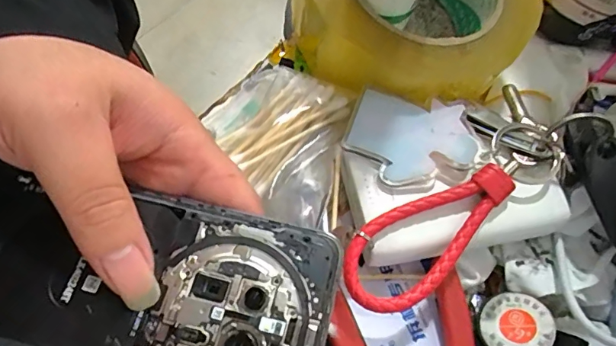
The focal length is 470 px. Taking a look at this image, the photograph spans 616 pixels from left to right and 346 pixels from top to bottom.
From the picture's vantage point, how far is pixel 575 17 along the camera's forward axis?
0.278 m

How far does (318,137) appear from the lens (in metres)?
0.228

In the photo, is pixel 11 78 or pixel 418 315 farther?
pixel 418 315

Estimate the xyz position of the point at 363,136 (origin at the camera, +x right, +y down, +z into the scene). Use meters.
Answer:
(0.026, -0.017, 0.219)

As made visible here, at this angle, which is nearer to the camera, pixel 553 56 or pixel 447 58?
pixel 447 58

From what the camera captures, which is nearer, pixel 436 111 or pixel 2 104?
pixel 2 104

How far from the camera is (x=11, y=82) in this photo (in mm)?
144

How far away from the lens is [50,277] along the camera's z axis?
0.161 meters

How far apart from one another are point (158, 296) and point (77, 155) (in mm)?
54

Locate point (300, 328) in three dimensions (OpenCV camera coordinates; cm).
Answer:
(-0.2, 5.2, 15.7)

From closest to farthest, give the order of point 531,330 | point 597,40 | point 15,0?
point 15,0, point 531,330, point 597,40

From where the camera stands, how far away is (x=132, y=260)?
15.6cm

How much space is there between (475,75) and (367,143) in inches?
2.69

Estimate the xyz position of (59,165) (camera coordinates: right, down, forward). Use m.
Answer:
(-0.077, -0.002, 0.145)

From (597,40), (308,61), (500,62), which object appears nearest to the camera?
(500,62)

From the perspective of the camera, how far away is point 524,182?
0.215 metres

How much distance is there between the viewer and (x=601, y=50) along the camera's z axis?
293 millimetres

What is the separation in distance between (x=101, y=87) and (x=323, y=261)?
9.7 centimetres

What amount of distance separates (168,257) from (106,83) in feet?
0.209

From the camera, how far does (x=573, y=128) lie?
23.0cm

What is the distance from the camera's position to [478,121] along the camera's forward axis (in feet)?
0.745

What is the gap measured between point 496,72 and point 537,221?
0.253 feet
